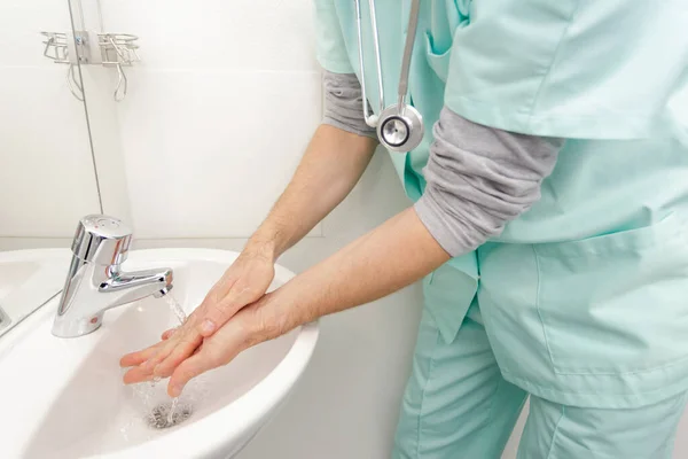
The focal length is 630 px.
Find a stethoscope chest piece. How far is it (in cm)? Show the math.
Pixel: (400, 127)
Opposite edges: (393, 104), (407, 150)
Size in the image = √((407 - 393)² + (150 - 104)²) = 48 px
Real size ≈ 5.0 cm
Distance = focal length × real size / size in the image = 630 × 5.0 / 48 = 65.6 cm
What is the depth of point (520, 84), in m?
0.585
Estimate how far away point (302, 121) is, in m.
0.947
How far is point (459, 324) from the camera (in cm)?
86.9
